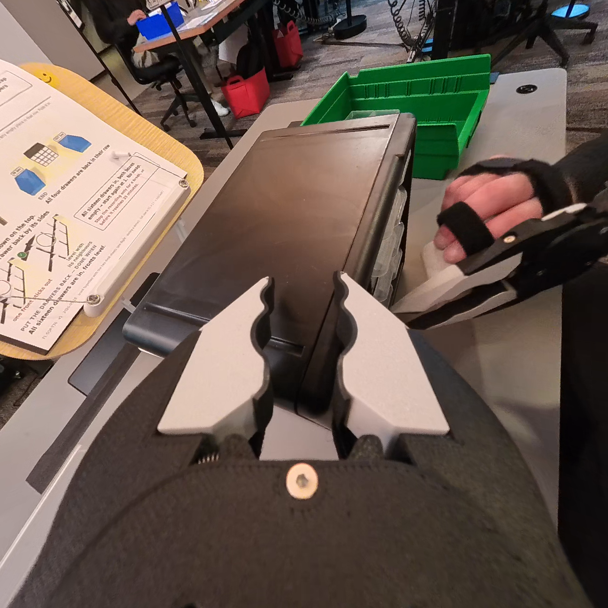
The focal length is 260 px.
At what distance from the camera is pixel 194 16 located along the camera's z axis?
1.89 metres

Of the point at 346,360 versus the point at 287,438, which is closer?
the point at 346,360

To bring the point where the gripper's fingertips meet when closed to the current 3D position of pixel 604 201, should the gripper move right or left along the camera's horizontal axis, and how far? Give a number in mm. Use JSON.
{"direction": "right", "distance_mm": 214}

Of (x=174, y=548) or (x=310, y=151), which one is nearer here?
(x=174, y=548)

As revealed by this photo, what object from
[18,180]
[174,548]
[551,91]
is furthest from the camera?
[551,91]

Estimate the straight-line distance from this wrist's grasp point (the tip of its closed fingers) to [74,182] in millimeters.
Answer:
344

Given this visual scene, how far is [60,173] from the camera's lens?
303 millimetres

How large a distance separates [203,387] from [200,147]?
3.01 m

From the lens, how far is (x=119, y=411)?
66 millimetres

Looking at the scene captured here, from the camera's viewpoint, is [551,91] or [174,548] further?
[551,91]

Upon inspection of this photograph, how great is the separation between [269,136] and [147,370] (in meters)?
0.40

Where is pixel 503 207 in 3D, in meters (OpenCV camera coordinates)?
(0.154, -0.075, 0.197)

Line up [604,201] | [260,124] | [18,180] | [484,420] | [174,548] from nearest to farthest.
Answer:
[174,548] < [484,420] < [604,201] < [18,180] < [260,124]

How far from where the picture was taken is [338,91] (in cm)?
56.4

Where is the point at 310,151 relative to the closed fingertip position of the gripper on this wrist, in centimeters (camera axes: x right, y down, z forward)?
(0.6, -12.4, 8.2)

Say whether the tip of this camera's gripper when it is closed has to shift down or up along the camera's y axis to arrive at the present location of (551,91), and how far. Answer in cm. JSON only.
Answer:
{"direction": "up", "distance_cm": 40.7}

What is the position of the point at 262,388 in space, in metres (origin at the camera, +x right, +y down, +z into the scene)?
(-0.012, 0.024, 0.072)

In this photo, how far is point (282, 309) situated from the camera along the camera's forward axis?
0.504 feet

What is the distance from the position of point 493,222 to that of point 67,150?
1.536 feet

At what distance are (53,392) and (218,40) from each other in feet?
8.17

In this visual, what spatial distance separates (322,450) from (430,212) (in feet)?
1.33

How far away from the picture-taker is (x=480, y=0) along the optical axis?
6.046 ft

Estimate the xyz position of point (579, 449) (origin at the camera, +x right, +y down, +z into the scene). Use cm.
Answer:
(27.1, 14.3, 25.0)

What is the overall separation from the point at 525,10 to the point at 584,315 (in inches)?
116.59

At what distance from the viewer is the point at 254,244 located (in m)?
0.19

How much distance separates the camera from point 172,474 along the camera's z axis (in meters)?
0.05

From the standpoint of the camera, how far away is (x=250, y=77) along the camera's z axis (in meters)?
2.27
